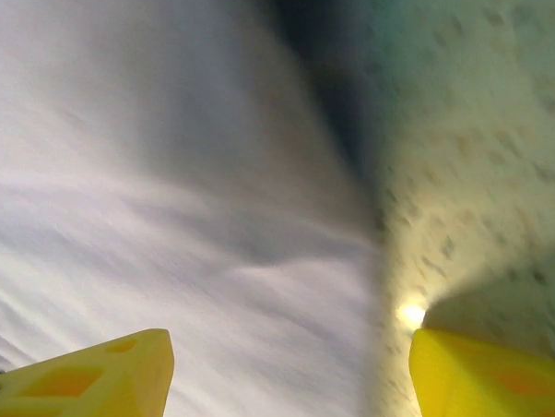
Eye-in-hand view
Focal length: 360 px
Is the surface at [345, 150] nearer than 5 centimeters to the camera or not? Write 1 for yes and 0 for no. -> 0
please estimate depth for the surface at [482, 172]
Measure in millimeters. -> 72 millimeters
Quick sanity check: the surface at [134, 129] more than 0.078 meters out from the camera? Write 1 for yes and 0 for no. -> 1
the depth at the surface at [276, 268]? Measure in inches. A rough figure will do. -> 5 inches
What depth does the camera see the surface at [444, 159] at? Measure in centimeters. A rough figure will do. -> 8 centimeters
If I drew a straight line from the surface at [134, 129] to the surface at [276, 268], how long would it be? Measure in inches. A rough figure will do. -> 3 inches
